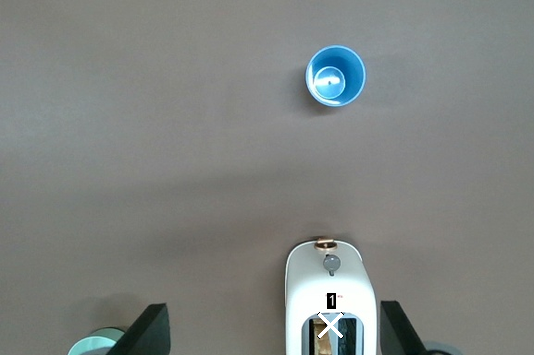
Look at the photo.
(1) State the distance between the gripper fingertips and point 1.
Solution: 38.3 cm.
